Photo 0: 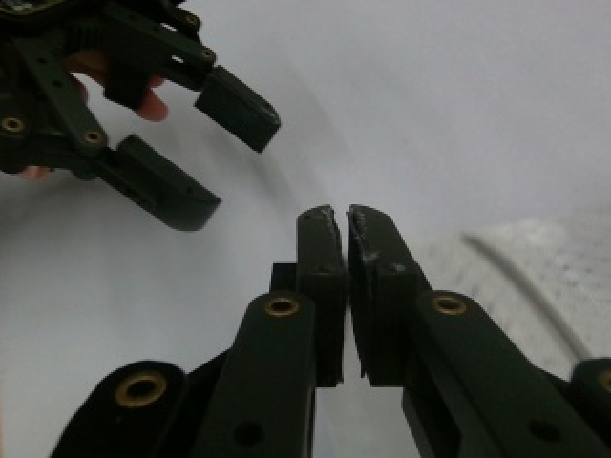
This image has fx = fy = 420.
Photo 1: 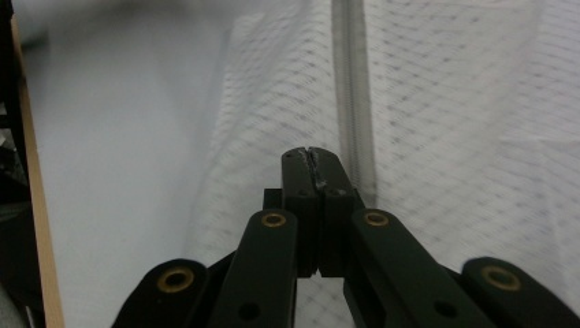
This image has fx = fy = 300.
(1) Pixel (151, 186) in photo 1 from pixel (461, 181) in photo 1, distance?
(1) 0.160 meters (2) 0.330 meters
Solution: 1
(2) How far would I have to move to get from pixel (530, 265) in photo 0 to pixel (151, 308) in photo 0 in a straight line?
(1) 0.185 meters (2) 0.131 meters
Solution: 1
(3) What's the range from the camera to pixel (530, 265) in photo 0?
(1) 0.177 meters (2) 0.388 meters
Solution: 1
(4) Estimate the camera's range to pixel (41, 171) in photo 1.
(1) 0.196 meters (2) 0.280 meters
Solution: 1
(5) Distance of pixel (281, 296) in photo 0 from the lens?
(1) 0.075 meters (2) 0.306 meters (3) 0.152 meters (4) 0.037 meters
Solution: 1
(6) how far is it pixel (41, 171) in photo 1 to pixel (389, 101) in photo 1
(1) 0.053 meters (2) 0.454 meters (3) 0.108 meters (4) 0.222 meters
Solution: 4
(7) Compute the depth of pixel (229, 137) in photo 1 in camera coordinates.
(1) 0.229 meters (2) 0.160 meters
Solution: 2
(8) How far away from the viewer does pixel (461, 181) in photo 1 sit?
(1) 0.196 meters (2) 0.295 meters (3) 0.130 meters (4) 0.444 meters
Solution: 3
